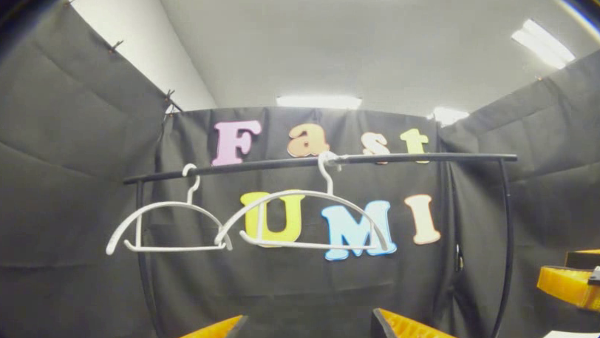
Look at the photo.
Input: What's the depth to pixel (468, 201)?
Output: I'd say 96.1 centimeters.
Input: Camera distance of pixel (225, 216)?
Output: Roughly 109.7 centimeters.
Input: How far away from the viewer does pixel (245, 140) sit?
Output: That's 127.0 centimeters.
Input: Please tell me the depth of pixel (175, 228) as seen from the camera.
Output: Its depth is about 102.0 centimeters.
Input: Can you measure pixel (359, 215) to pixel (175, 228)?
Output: The distance is about 92.0 centimeters.
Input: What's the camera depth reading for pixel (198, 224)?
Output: That's 105.6 centimeters.
